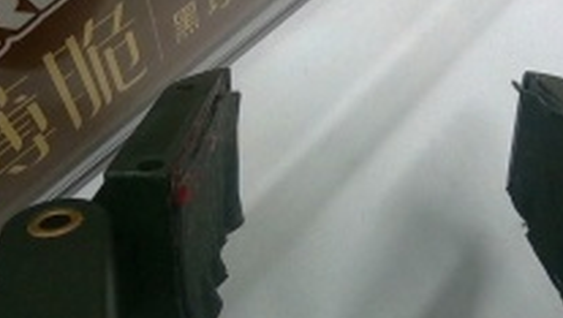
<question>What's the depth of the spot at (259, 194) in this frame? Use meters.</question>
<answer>0.123</answer>
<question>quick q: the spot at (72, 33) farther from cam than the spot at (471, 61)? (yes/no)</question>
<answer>no</answer>
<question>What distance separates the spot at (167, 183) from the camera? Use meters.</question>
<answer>0.069</answer>
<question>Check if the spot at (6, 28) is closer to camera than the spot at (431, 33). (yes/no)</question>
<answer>yes</answer>
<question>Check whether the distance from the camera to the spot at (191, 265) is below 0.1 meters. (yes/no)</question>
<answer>yes</answer>
